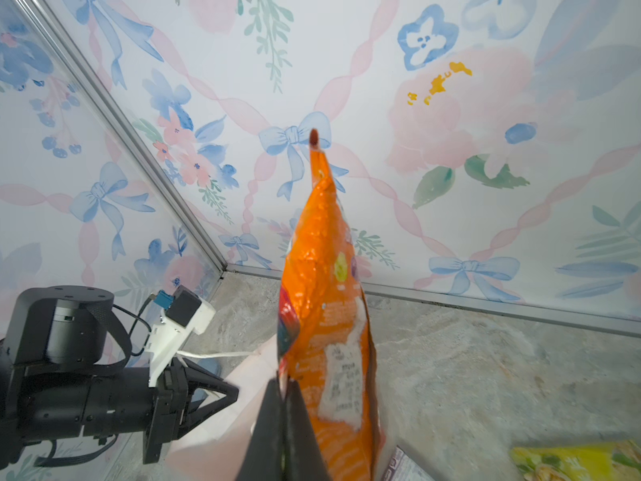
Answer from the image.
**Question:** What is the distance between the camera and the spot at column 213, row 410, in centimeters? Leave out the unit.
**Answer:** 30.3

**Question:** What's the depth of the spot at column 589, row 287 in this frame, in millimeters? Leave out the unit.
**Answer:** 527

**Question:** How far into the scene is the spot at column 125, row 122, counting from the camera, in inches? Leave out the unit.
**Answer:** 22.4

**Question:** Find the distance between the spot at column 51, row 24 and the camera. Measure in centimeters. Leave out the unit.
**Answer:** 44.0

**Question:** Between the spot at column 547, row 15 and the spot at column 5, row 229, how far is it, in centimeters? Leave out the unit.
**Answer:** 80.8

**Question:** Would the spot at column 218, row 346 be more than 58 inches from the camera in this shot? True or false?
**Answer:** False.

